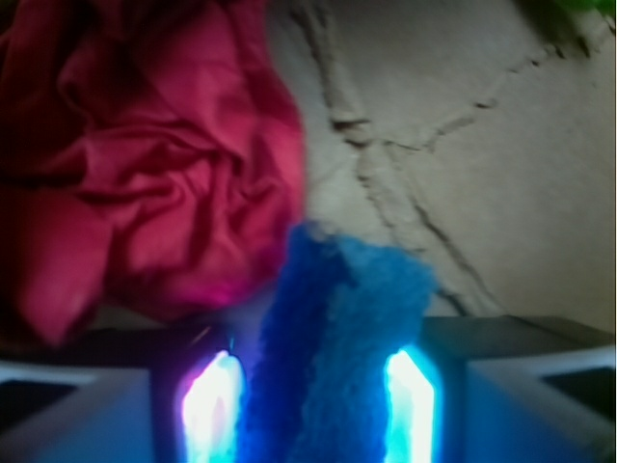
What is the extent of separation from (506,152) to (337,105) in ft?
0.14

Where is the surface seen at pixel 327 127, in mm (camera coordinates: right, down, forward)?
(7, -24, 69)

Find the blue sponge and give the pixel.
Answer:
[333, 357]

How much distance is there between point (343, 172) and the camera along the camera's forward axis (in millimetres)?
69

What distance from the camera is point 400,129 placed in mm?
72

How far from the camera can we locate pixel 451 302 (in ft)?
0.22

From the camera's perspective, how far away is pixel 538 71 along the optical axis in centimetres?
7.7

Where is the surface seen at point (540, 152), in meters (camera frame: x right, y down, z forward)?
(0.061, -0.021, 0.074)

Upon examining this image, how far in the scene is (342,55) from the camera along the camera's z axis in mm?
73

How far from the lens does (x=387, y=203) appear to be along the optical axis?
0.07 metres

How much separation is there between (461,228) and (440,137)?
0.86 inches

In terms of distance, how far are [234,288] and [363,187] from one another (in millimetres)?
34

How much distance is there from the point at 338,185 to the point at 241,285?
0.096 feet

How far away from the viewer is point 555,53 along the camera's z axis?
0.08 metres

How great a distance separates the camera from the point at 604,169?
0.07 meters
